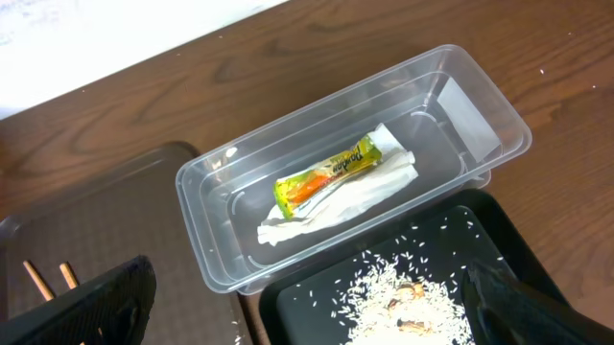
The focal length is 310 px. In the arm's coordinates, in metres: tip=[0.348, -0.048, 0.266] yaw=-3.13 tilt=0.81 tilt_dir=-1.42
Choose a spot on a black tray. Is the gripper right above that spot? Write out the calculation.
Black tray: pixel (484, 241)
Spot straight below the gripper: (340, 291)
Offset right in the image: about 0.162 m
Offset up in the image: about 0.051 m
Image right, in the arm's axes = (cos(yaw), sin(yaw)) = (cos(-3.13), sin(-3.13)) = (-1.000, -0.012)
Image up, in the arm's axes = (-sin(yaw), cos(yaw)) = (0.012, -1.000)
Move = offset right * image right + offset up * image up = 0.162 * (-1.000, -0.012) + 0.051 * (0.012, -1.000) = (-0.161, -0.053) m
Goal = tip + move = (0.348, -0.048) + (-0.161, -0.053) = (0.187, -0.101) m
Distance to move = sqrt((-0.161)^2 + (-0.053)^2) = 0.169 m
Lined up (within 0.02 m)? 0.169 >= 0.02, so no
